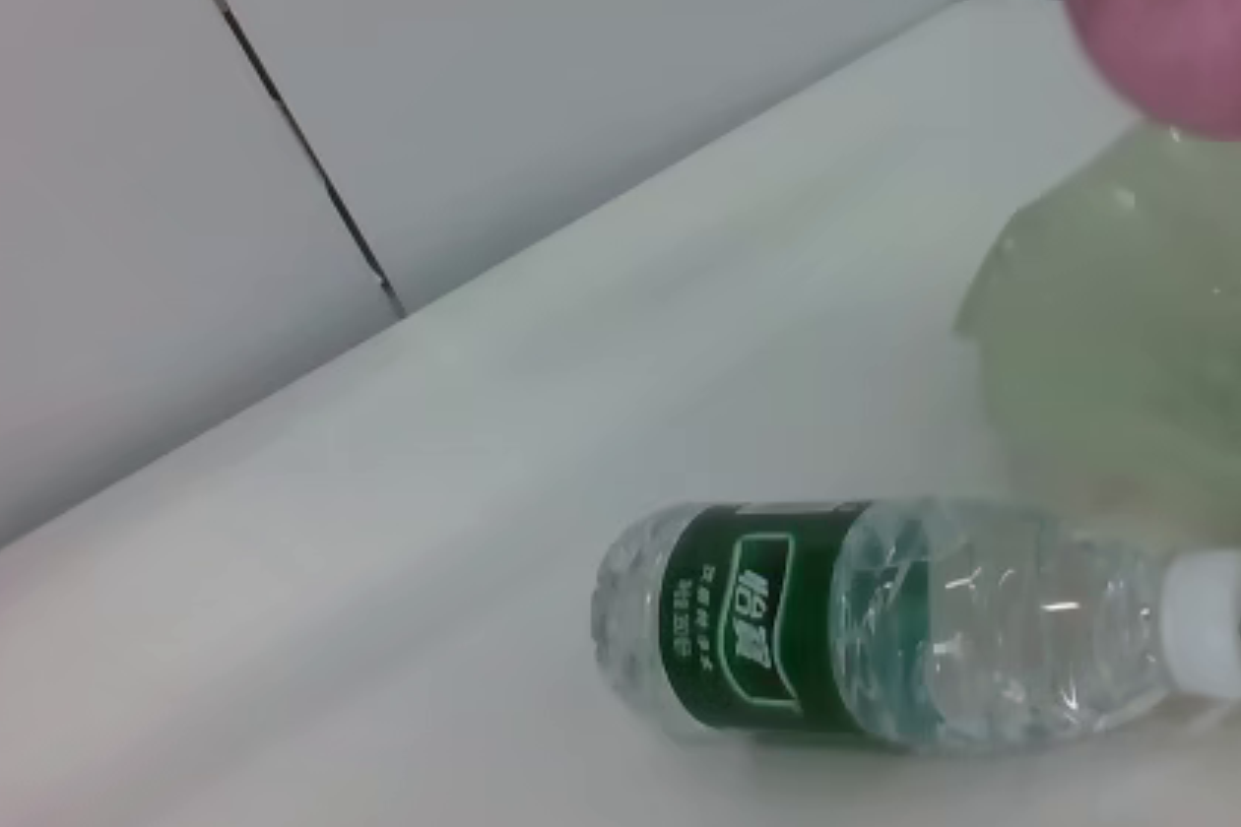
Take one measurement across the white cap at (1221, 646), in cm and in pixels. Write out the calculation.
Real size ≈ 3.2 cm
Opposite edges: (1221, 550), (1221, 698)
Apparent size = 698 − 550 = 148 px
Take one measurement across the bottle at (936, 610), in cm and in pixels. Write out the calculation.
Real size ≈ 5.9 cm
Opposite edges: (936, 500), (936, 748)
Apparent size = 748 − 500 = 248 px
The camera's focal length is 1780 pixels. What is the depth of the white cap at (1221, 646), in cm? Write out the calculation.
Depth = focal length × real size / apparent size = 1780 × 3.2 / 148 = 38.5 cm
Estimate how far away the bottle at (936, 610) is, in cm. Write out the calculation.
Depth = focal length × real size / apparent size = 1780 × 5.9 / 248 = 42.3 cm
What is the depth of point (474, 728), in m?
0.545
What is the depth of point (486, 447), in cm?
72.3
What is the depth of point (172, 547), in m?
0.760
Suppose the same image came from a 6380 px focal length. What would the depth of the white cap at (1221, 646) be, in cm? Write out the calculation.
Depth = focal length × real size / apparent size = 6380 × 3.2 / 148 = 137.9 cm
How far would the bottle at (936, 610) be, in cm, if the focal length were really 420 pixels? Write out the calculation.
Depth = focal length × real size / apparent size = 420 × 5.9 / 248 = 10.0 cm
